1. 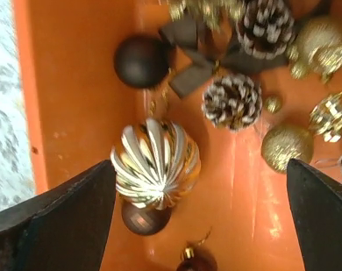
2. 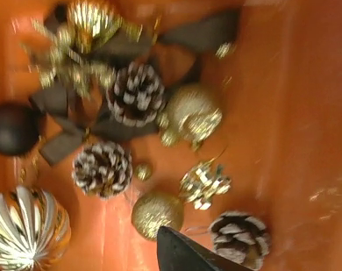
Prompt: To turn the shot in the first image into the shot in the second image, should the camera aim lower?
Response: no

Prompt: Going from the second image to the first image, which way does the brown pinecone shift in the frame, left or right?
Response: right

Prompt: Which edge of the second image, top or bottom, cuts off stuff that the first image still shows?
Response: bottom

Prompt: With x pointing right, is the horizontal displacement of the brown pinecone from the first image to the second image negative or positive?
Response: negative

